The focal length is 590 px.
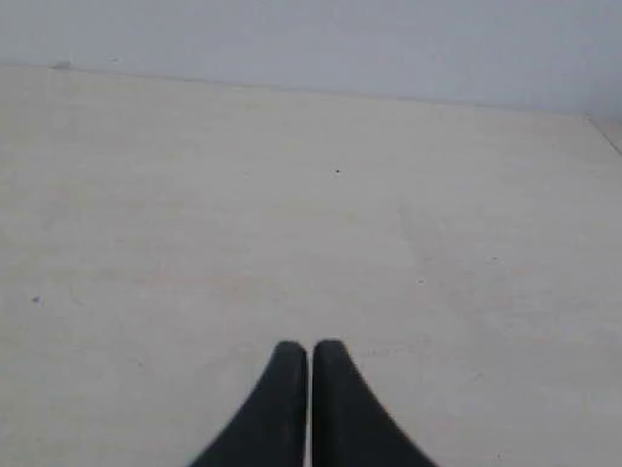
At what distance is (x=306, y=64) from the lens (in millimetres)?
661

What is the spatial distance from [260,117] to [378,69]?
15.2 cm

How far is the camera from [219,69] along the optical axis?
0.662 m

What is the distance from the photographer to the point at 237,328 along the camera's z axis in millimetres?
370

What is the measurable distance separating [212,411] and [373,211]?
9.23 inches

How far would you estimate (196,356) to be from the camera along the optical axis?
1.146 feet

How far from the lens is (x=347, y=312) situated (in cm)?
39.4

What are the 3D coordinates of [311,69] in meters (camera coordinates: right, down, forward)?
(0.001, -0.184, 0.665)

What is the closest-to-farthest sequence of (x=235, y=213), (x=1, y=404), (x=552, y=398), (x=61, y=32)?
(x=1, y=404), (x=552, y=398), (x=235, y=213), (x=61, y=32)

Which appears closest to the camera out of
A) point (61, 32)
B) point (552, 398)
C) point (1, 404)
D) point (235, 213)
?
point (1, 404)

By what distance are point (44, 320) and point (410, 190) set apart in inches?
12.36

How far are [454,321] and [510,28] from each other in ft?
1.279

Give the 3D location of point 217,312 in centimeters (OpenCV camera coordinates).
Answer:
(-5.9, 5.0, 38.0)

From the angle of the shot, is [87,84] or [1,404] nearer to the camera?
[1,404]

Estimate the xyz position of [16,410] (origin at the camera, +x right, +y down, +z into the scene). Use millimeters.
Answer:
(-150, 90, 310)

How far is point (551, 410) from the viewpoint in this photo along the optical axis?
13.66 inches

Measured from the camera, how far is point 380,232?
47.2 centimetres

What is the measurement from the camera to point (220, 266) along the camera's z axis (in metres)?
0.417

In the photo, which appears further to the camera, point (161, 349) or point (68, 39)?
point (68, 39)

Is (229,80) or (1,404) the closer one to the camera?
(1,404)

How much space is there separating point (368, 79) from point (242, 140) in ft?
0.617

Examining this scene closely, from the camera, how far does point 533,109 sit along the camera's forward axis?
0.708m

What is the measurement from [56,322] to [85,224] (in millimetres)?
100
